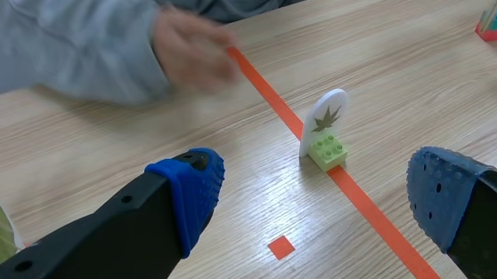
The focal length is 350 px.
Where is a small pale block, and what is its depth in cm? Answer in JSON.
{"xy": [327, 151], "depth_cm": 39.5}
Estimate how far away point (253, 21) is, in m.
0.605
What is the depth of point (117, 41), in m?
0.388
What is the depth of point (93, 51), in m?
0.390
